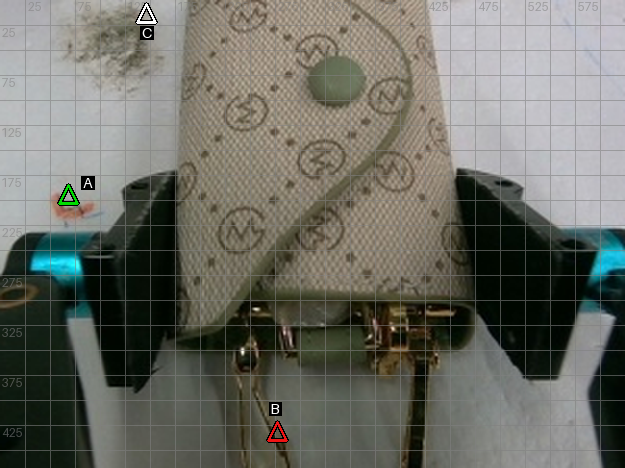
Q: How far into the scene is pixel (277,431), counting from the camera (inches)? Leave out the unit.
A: 3.6
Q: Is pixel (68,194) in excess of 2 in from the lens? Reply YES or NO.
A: YES.
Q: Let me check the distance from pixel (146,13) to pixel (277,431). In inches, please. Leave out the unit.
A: 4.8
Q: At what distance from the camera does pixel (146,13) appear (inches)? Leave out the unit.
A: 5.2
